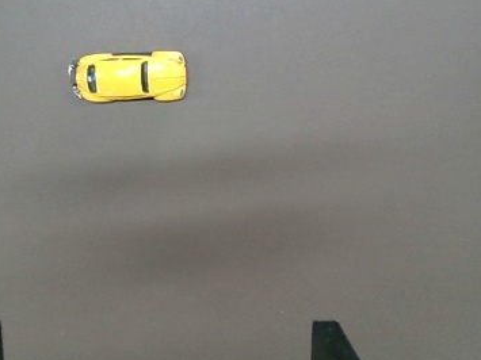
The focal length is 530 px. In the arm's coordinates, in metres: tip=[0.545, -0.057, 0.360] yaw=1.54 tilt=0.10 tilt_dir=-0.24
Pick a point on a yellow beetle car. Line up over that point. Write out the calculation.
Yellow beetle car: at (156, 73)
Going straight down, the gripper lands at: (189, 128)
Error right in the image ≈ -0.029 m
Error up in the image ≈ 0.057 m
Image right, in the arm's axes = (cos(yaw), sin(yaw)) = (cos(1.54), sin(1.54)) = (0.031, 1.000)
Image up, in the arm's axes = (-sin(yaw), cos(yaw)) = (-1.000, 0.031)
Move = error right × image right + error up × image up = -0.029 × (0.031, 1.000) + 0.057 × (-1.000, 0.031) = (-0.058, -0.027) m
Target = tip + move = (0.545, -0.057) + (-0.058, -0.027) = (0.487, -0.084) m
Distance to move = √((-0.058)² + (-0.027)²) = 0.064 m
Lined up already (within 0.02 m)? 0.064 ≥ 0.02, so no
